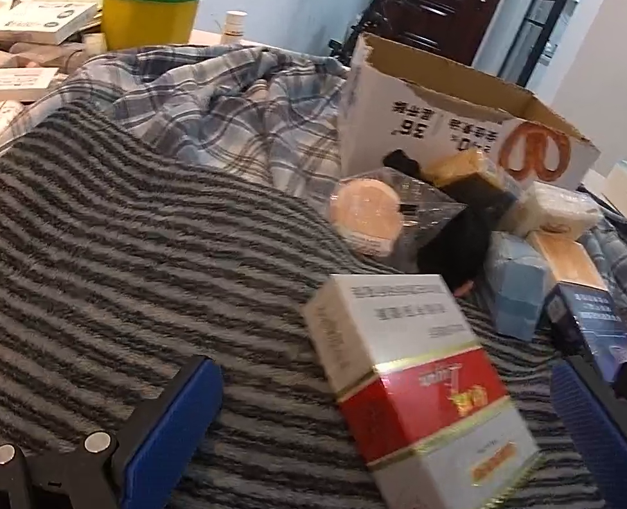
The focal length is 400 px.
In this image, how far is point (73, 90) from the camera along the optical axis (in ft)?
0.778

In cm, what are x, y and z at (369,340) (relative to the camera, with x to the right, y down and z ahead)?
(1.6, 2.5, 11.3)

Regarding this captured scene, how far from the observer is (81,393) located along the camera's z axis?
4.20 inches

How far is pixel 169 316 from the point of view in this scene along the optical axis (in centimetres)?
13.4

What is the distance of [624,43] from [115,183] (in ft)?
5.764

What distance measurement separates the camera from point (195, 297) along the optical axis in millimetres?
141

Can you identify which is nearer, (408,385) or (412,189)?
(408,385)

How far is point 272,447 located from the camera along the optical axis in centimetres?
11.0

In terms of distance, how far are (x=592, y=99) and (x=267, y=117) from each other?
156.7 centimetres

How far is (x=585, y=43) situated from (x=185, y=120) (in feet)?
5.209

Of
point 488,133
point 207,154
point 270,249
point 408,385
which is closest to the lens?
point 408,385

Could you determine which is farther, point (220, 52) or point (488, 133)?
point (220, 52)

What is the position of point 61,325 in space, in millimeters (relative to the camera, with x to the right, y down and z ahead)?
(-93, 25, 121)

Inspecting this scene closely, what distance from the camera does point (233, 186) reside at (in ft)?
0.637

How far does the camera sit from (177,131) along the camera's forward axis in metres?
0.264

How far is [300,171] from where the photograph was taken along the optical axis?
29.2 centimetres

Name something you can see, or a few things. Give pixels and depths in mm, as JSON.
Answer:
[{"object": "red-and-white carton", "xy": [421, 395], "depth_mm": 107}, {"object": "yellow tub", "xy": [151, 16], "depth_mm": 399}]

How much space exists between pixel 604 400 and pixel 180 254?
0.152 m
